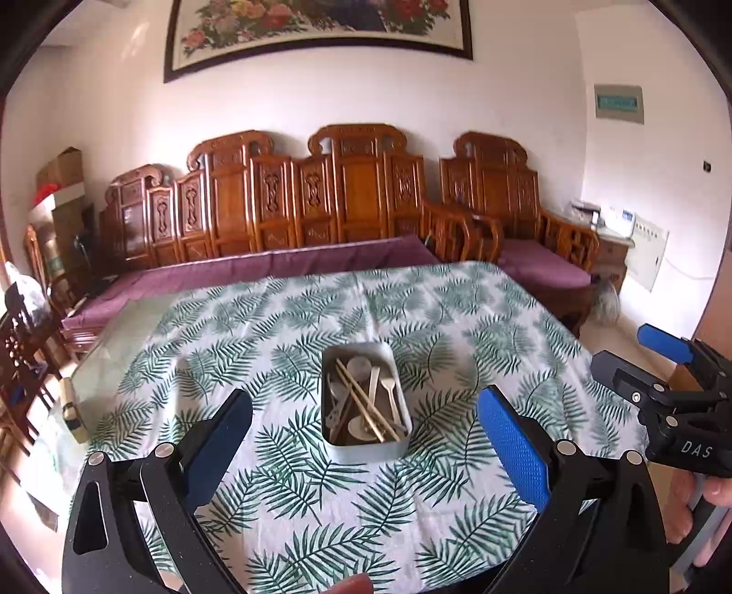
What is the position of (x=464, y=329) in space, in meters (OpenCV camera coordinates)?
(0.226, 0.042, 0.618)

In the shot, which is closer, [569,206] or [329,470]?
[329,470]

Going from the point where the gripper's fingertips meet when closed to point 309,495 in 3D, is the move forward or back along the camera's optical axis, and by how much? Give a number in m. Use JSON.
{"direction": "forward", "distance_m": 0.182}

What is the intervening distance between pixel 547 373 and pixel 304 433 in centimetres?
48.0

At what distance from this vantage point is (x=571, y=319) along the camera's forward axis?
1215 millimetres

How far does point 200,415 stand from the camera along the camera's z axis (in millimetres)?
415

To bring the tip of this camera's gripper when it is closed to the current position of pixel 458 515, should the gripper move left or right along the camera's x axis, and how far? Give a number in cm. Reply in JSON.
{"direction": "right", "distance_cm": 12.0}

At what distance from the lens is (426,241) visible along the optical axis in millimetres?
1394

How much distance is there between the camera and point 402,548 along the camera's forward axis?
0.809ft

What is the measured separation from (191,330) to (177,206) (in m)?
1.11

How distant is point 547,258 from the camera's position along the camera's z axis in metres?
1.25

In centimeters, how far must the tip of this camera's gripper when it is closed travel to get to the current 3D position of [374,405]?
32.7

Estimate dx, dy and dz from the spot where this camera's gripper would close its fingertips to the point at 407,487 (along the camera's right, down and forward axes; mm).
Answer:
(56, 202, 191)

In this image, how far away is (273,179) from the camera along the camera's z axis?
4.301 ft

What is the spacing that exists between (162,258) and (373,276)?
134.2cm

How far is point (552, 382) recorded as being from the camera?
458 mm

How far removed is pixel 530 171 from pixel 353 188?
1136mm

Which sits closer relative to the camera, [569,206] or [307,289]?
[307,289]

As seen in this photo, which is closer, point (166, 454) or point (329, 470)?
point (166, 454)

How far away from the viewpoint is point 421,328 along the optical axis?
2.061 feet

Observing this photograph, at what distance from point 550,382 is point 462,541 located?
357 millimetres

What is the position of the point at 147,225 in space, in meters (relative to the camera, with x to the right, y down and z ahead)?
(-1.320, -0.519, 1.263)

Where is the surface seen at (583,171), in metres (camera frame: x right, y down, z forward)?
(1.666, -1.070, 1.460)

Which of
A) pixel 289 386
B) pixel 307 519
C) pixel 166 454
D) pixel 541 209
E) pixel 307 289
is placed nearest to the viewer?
pixel 166 454

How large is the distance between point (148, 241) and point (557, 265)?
2311 mm

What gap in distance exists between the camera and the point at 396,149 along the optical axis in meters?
1.32

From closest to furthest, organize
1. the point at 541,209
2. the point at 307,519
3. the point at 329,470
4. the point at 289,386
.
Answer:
the point at 307,519 → the point at 329,470 → the point at 289,386 → the point at 541,209
